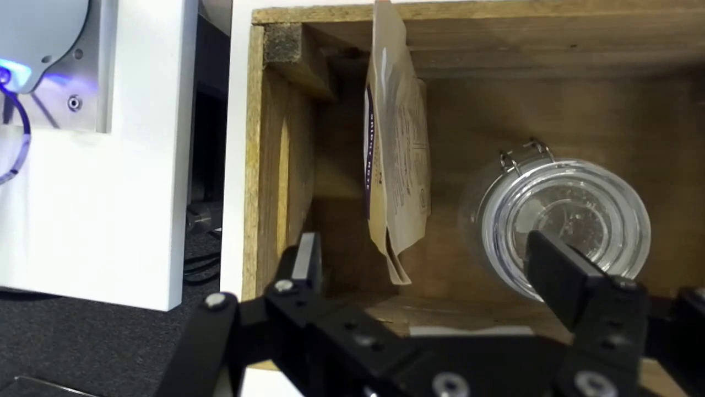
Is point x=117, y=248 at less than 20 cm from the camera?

No

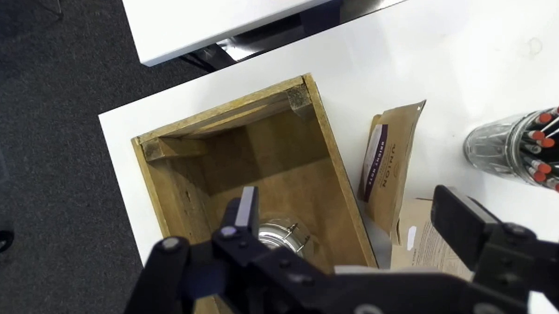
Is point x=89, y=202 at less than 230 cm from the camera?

Yes

